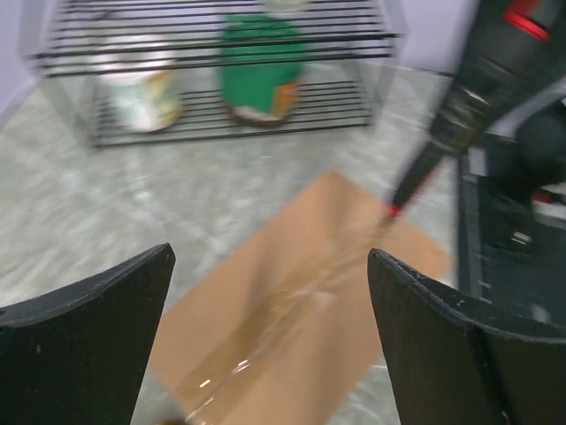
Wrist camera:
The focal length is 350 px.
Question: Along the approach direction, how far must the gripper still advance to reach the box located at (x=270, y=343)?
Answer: Approx. 0.023 m.

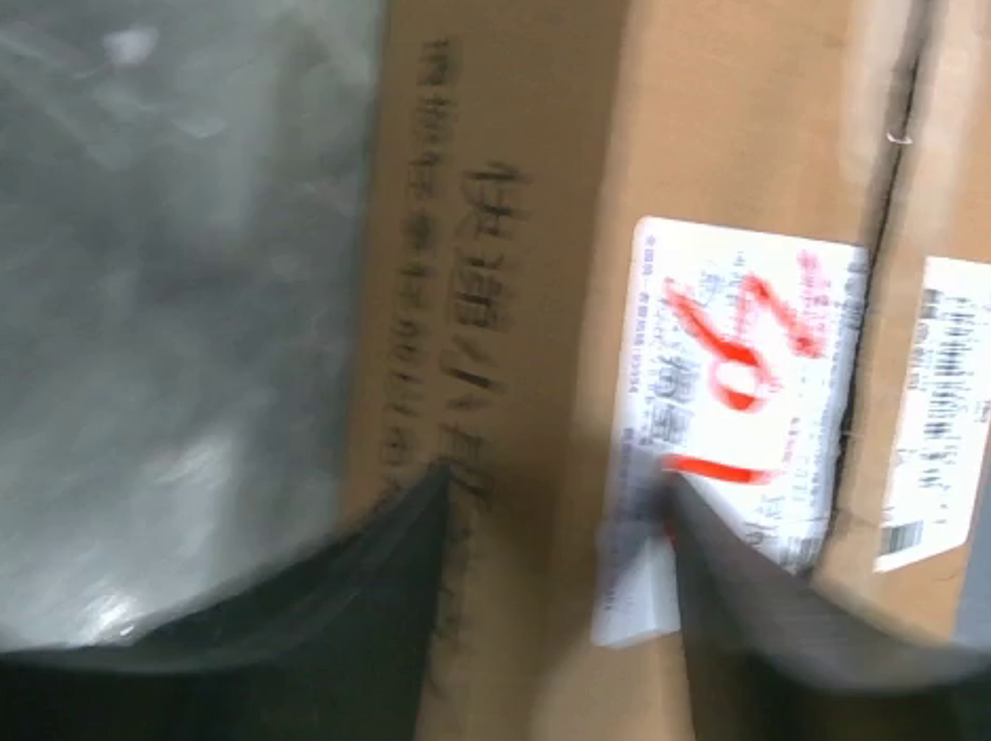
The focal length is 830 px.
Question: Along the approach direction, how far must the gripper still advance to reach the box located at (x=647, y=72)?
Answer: Approx. 0.036 m.

